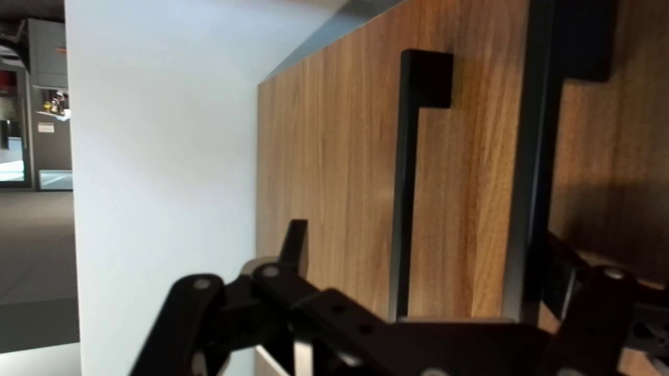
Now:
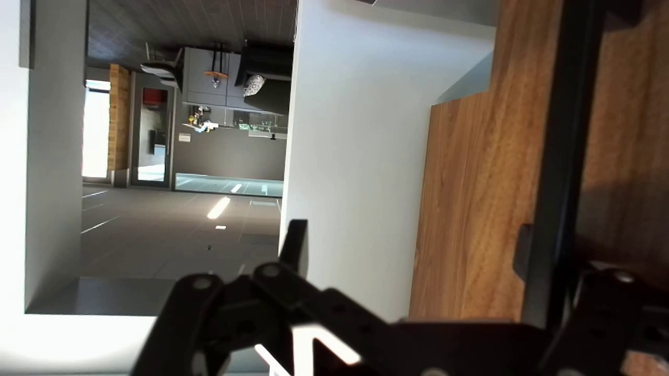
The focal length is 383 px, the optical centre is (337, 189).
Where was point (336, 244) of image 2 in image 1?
[158, 257]
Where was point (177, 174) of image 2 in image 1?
[42, 171]
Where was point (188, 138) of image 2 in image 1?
[51, 128]
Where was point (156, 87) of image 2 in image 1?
[2, 68]
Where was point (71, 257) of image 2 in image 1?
out of view
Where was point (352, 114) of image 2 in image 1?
[158, 97]
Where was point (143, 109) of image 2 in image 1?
out of view
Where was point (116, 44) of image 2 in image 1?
out of view
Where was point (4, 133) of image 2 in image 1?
out of view
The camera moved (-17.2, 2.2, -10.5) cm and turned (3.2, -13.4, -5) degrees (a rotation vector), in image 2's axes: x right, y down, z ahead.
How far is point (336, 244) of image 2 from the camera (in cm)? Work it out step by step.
In image 1: (158, 257)
Lens distortion: small
Corrected for the turn = (158, 257) rotated by (-3.2, 13.4, 5) degrees = (251, 262)
Parallax in x = 251 - 336 = -85 px
Pixels from centre = 251 - 337 = -86 px
Depth = (focal length * move right - pixels from centre * move ahead) / parallax = (383 * (-17.2) - (-86) * (-10.5)) / (-85) = (-6587.6 - 903) / (-85) = -7490.6 / (-85) = 88.1 cm
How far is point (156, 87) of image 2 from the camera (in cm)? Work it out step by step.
In image 1: (2, 68)
Lens distortion: small
Corrected for the turn = (2, 68) rotated by (-3.2, 13.4, 5) degrees = (147, 86)
Parallax in x = 147 - 156 = -9 px, too small to triangulate
Estimated depth ~ 727.8 cm
